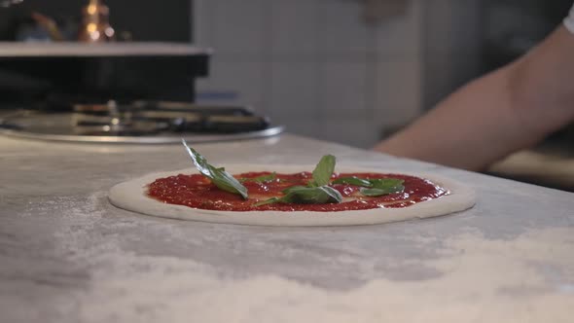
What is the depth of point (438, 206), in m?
0.732
